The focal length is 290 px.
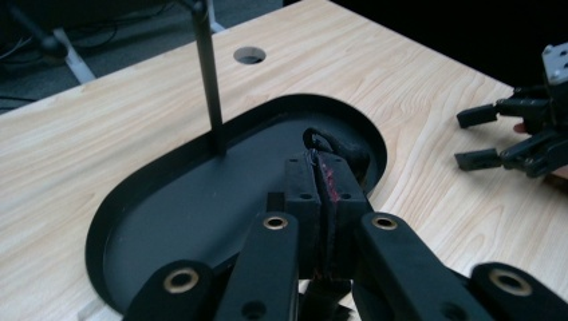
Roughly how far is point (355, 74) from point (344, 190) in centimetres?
38.6

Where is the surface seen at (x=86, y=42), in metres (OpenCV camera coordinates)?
(-1.059, -0.637, 1.543)

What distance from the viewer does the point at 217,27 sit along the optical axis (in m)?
1.658

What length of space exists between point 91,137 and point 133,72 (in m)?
0.122

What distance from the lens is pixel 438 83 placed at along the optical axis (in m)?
0.431

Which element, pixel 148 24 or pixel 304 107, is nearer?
pixel 304 107

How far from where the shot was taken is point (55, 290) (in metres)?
0.227

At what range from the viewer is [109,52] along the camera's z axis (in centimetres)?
149.9

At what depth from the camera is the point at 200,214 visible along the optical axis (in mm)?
273

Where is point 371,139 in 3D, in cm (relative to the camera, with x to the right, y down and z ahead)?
(10.0, -2.4, 33.2)

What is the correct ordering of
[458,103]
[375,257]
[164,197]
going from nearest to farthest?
[375,257]
[164,197]
[458,103]

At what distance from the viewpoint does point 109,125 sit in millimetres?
339

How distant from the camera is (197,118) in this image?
35.4cm

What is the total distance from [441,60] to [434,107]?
0.129 metres

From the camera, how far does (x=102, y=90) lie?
1.229 ft

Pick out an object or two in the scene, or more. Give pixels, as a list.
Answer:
- dark strap (335, 151)

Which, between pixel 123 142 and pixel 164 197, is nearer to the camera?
pixel 164 197
